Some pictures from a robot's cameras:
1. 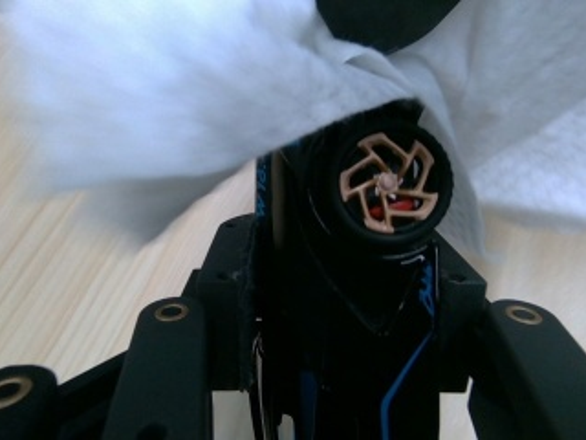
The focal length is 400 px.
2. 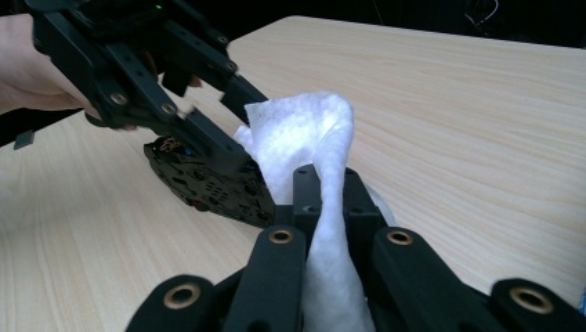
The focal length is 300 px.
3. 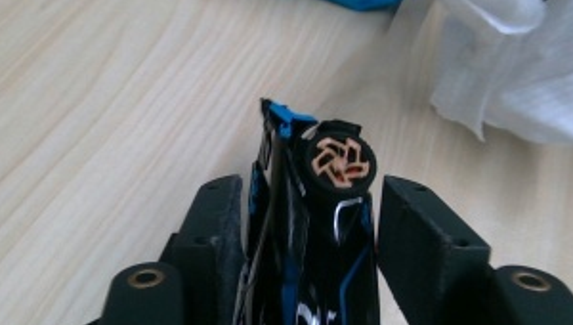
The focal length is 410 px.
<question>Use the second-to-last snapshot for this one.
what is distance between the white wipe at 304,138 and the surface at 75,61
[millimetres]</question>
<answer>approx. 113 mm</answer>
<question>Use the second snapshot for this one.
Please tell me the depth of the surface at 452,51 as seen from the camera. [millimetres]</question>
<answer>approx. 369 mm</answer>
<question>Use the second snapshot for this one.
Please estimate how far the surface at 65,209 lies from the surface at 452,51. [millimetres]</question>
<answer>approx. 460 mm</answer>
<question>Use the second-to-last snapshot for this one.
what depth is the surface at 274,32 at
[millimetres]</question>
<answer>approx. 556 mm</answer>
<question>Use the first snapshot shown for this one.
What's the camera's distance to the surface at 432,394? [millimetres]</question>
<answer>approx. 79 mm</answer>
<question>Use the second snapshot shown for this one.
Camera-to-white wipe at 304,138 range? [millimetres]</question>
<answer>approx. 121 mm</answer>
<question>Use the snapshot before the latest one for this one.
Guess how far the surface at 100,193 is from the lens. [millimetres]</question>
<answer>approx. 287 mm</answer>
